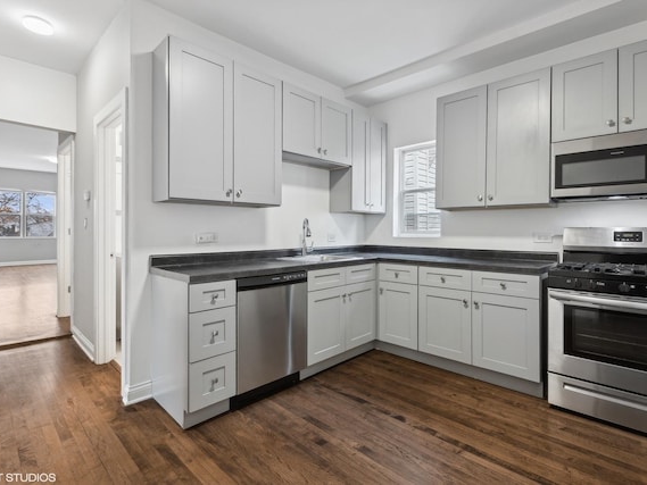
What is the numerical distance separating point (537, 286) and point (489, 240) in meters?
0.90

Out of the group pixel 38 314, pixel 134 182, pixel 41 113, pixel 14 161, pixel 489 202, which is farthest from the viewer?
pixel 14 161

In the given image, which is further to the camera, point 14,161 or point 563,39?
point 14,161

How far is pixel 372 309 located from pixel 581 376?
171 cm

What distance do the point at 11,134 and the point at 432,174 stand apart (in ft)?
22.8

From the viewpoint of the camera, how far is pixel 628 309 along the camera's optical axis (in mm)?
2149

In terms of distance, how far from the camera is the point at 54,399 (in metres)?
2.56

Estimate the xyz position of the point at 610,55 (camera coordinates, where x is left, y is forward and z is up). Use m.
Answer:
(-1.97, 2.45, 1.29)

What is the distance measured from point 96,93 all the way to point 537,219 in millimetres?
3985

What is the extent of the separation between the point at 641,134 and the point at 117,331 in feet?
15.8

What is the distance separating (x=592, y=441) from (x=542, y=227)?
1.65 m

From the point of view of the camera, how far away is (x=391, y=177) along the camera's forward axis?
4180 mm

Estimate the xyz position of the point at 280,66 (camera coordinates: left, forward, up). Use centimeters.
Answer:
(42, 352, 172)

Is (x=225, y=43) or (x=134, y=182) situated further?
(x=225, y=43)

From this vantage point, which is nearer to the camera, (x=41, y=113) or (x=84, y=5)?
(x=84, y=5)

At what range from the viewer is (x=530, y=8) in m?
2.58

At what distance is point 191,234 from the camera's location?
281cm

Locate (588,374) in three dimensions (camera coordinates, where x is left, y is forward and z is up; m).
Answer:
(-1.70, 2.27, -0.84)

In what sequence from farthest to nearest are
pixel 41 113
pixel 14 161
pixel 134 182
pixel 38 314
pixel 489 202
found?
pixel 14 161 > pixel 38 314 > pixel 41 113 > pixel 489 202 > pixel 134 182

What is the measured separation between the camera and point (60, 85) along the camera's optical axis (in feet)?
12.2

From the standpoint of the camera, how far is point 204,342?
7.28 feet

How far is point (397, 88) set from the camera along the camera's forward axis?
12.5ft

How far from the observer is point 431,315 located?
3.11 meters
